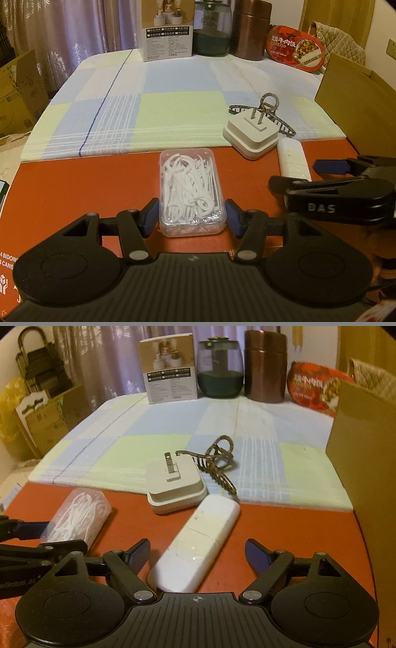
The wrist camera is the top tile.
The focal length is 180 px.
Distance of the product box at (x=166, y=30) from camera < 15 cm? No
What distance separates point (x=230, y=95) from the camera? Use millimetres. 320 mm
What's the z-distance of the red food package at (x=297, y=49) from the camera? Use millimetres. 441 mm
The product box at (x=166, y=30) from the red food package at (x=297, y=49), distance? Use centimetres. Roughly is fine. 40 cm
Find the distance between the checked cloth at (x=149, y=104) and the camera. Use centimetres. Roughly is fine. 29 cm
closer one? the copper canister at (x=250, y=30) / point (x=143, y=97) Point (x=143, y=97)
